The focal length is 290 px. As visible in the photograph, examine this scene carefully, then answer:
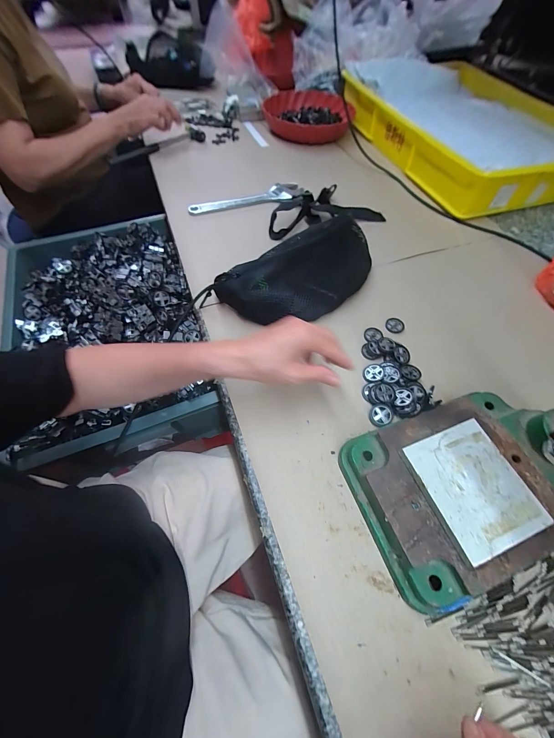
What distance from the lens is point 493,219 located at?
1.942 ft

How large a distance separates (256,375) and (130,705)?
31.9 cm

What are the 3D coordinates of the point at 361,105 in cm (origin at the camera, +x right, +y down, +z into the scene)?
(21.4, -67.3, 73.1)

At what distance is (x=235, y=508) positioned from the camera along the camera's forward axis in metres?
0.468

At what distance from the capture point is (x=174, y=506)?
0.421m

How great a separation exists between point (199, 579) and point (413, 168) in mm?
913

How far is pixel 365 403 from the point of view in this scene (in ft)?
1.215

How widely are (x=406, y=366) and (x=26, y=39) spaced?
0.973 metres

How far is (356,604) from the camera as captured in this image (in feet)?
0.869

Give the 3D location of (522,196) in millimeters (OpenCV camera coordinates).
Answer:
(500, -352, 585)

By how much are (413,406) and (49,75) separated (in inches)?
37.37

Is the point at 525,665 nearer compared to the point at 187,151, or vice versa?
the point at 525,665

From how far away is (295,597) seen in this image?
0.875 feet

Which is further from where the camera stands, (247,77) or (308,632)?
(247,77)

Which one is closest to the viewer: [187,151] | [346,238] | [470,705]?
[470,705]

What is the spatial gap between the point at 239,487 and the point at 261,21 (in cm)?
142.9

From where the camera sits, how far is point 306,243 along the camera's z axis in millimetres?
417

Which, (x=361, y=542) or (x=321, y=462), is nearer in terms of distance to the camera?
(x=361, y=542)

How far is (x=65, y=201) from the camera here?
0.735 meters

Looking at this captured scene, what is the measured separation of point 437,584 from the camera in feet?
0.831

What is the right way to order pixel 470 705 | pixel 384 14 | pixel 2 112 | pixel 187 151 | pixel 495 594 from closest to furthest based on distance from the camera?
1. pixel 470 705
2. pixel 495 594
3. pixel 2 112
4. pixel 187 151
5. pixel 384 14

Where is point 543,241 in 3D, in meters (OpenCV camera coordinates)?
(0.524, -0.250, 0.563)

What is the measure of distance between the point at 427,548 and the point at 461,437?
11.4 cm
